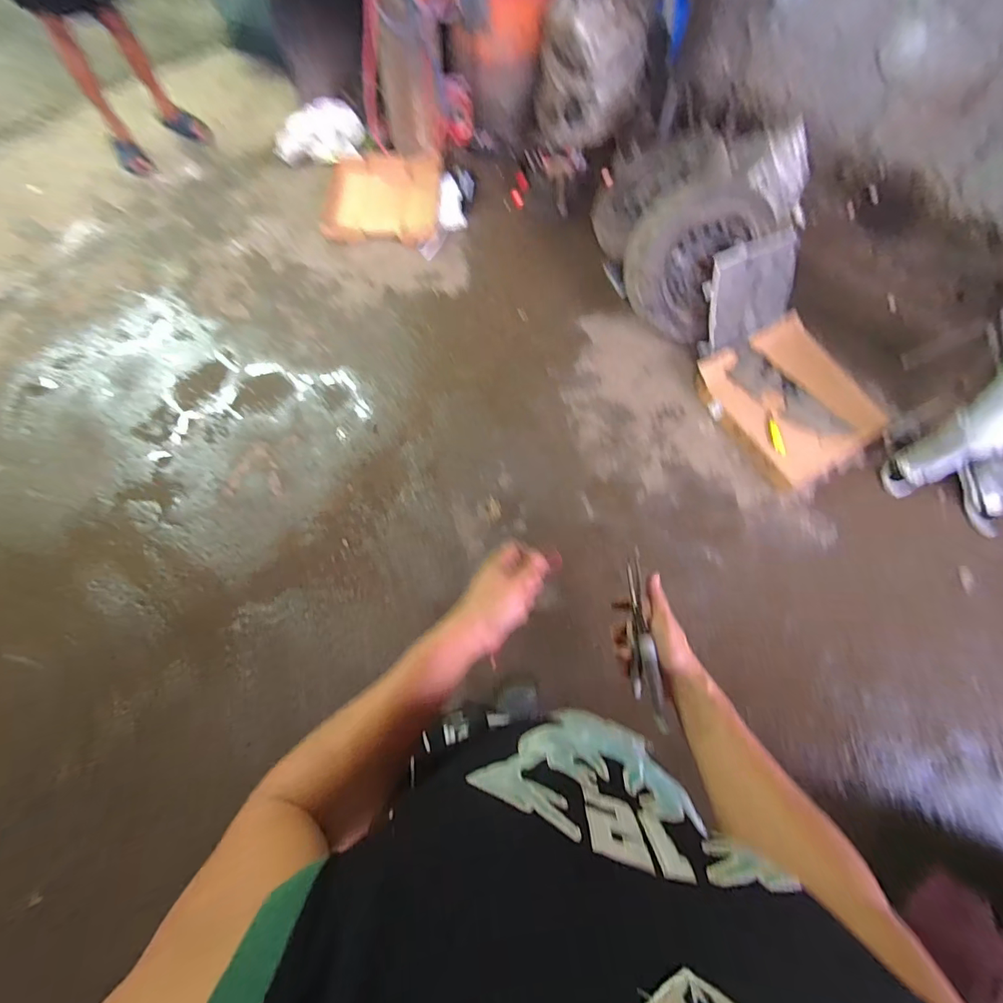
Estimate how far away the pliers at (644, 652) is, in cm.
60.4
